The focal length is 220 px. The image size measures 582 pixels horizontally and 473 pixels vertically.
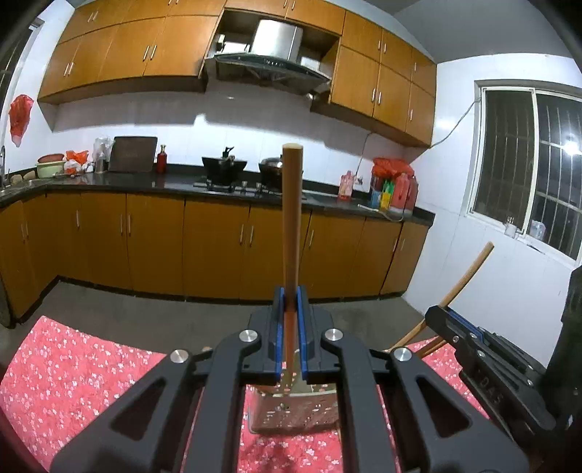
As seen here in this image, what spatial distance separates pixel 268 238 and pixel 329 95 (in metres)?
1.08

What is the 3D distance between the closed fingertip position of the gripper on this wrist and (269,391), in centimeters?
12.7

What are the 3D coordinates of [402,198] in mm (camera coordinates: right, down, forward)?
(966, -337, 1743)

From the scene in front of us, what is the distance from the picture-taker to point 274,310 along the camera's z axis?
0.10m

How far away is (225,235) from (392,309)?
4.888 feet

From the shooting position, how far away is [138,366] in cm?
26.9

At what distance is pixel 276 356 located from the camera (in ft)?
0.24

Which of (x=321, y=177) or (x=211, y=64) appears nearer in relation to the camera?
(x=211, y=64)

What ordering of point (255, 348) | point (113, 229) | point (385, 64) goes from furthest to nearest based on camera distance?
1. point (385, 64)
2. point (113, 229)
3. point (255, 348)

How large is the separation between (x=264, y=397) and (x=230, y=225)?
114.3cm

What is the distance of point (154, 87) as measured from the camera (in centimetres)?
115.3

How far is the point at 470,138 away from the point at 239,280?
211.4 centimetres

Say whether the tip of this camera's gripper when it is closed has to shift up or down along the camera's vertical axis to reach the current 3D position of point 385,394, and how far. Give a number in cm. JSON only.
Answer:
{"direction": "down", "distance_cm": 2.3}

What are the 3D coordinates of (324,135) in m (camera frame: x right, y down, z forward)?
(0.292, -0.872, 1.769)

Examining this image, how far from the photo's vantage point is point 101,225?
1003 mm

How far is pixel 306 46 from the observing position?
139.7 centimetres

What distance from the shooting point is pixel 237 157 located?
164.2 centimetres

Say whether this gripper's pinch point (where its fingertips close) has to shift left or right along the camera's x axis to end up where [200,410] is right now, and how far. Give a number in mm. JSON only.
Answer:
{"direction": "left", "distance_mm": 24}

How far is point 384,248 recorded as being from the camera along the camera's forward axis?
63.97 inches

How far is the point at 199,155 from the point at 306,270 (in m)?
1.18

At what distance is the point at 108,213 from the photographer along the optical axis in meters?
1.00

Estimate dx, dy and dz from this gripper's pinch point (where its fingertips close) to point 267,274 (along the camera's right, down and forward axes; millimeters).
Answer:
(-144, 202, 1299)

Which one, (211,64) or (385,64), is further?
(385,64)

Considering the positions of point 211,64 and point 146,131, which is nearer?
point 211,64

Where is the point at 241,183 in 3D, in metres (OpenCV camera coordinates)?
(-0.317, -0.352, 1.412)

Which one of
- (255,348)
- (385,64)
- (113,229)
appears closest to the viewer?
(255,348)

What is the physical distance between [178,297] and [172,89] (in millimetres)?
1549
